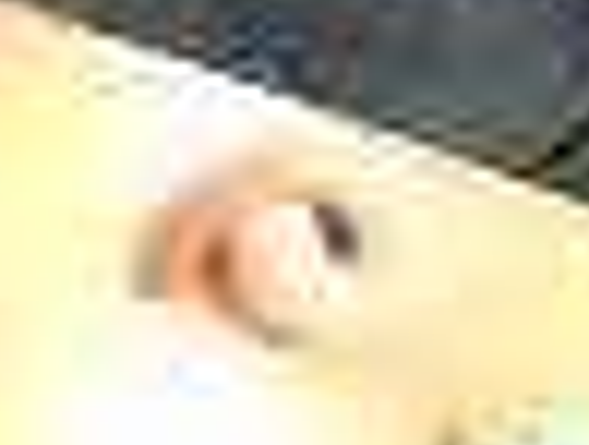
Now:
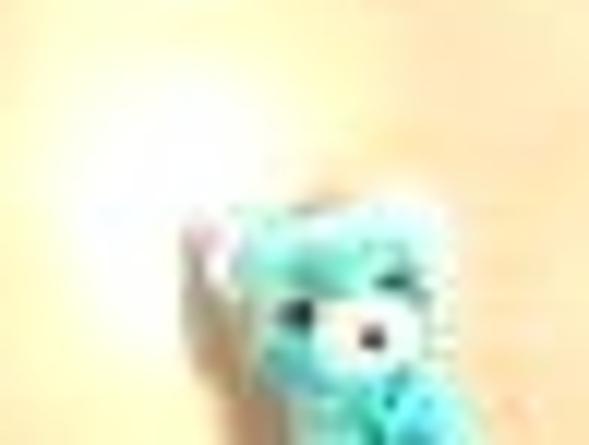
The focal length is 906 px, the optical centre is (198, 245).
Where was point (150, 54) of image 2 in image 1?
[447, 298]
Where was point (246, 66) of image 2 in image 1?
[499, 327]
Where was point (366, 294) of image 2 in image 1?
out of view
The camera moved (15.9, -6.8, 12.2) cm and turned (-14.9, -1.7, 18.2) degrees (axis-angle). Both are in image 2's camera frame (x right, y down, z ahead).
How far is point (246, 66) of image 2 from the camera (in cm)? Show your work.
In image 1: (499, 327)
Lens distortion: too large to triangulate
Depth by eye ≈ 38.4 cm
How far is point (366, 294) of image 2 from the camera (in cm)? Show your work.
In image 1: out of view, so can't triangulate
Depth by eye ≈ 32.7 cm
